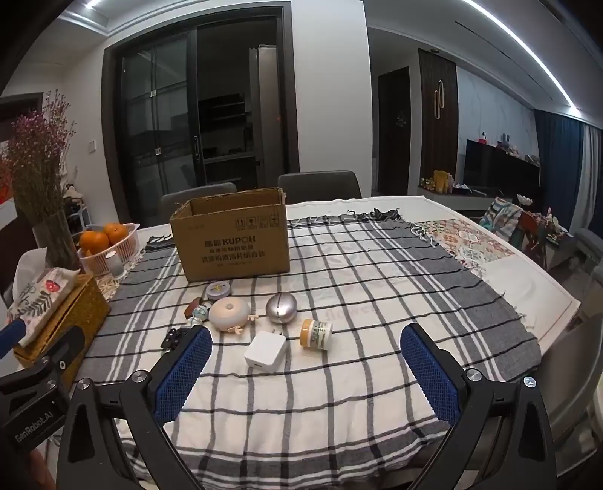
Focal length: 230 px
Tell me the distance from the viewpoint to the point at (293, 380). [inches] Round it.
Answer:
11 in.
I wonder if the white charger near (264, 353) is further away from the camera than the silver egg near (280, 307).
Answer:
No.
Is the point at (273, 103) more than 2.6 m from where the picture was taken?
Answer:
No.
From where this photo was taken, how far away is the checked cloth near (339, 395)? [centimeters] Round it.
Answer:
25 cm.
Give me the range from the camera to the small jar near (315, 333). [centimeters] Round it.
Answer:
30 cm.
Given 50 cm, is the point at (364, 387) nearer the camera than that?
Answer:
Yes.
